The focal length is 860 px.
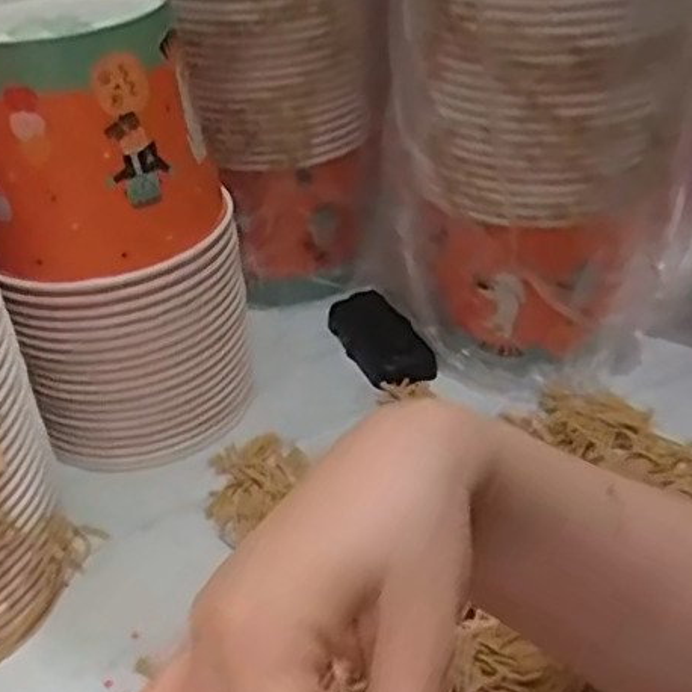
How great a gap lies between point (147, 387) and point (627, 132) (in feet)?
1.090

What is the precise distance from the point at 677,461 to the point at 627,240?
14.0cm

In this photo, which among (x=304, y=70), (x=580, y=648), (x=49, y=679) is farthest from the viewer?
(x=304, y=70)

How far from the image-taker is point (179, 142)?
49.0cm

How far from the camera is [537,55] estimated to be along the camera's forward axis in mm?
482

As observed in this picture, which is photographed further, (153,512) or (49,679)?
(153,512)

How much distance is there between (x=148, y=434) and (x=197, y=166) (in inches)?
7.04

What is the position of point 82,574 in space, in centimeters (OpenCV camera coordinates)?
(-15.4, 13.4, 50.1)

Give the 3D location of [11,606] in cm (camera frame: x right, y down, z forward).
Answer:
(-17.7, 13.7, 45.2)

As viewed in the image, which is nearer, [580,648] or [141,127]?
[580,648]

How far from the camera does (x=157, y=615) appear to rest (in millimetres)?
470

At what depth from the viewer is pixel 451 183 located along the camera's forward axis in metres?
0.546

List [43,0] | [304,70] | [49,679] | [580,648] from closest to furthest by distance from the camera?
[580,648] → [49,679] → [43,0] → [304,70]

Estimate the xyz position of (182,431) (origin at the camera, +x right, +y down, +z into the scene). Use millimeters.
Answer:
(-110, 57, 579)

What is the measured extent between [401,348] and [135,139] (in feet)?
0.847

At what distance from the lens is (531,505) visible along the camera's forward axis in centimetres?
28.4

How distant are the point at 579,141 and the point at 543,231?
61 mm

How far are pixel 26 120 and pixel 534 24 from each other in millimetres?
278

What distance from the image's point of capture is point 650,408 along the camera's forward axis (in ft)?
1.974

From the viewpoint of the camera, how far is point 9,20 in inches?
19.29

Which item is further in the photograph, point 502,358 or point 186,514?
point 502,358

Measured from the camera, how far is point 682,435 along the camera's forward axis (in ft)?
1.958

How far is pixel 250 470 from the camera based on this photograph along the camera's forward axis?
546mm
